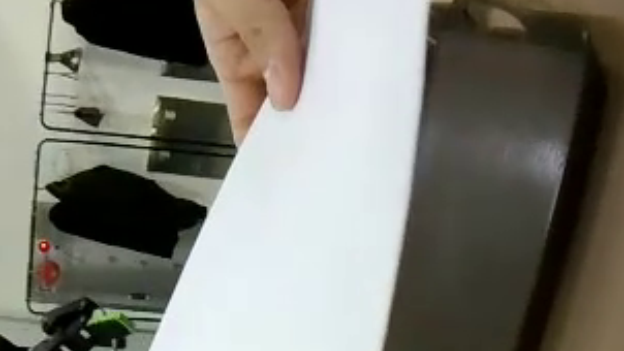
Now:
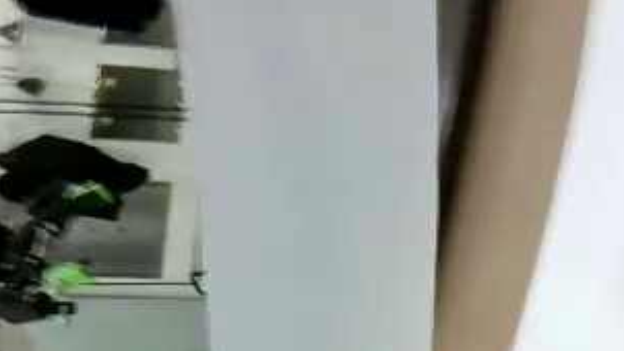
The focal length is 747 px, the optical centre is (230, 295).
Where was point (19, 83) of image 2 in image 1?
[77, 112]
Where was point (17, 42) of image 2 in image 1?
[76, 70]
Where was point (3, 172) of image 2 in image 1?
[56, 201]
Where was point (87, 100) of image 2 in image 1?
[146, 132]
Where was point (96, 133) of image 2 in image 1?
[153, 166]
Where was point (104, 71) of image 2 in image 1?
[163, 103]
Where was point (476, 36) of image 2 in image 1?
[567, 194]
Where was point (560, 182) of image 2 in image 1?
out of view
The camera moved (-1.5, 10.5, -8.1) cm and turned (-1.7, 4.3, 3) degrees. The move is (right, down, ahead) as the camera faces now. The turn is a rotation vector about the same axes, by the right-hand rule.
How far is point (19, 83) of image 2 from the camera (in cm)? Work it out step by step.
Match in image 1: (77, 112)
Lens distortion: too large to triangulate
Depth ≈ 381.1 cm
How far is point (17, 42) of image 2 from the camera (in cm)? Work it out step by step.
Match in image 1: (76, 70)
Lens distortion: too large to triangulate
Depth ≈ 371.2 cm
